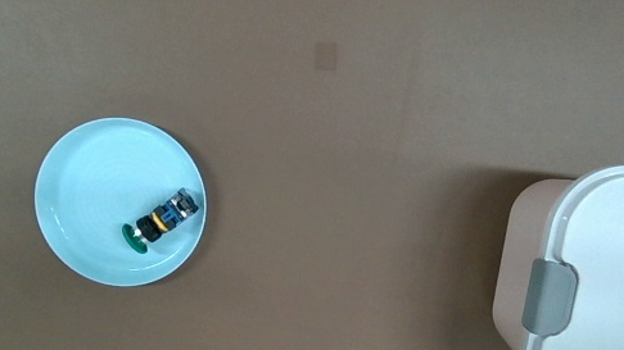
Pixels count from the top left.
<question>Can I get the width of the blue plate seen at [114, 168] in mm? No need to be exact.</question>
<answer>~185 mm</answer>
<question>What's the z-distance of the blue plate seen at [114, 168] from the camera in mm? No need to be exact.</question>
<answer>~546 mm</answer>
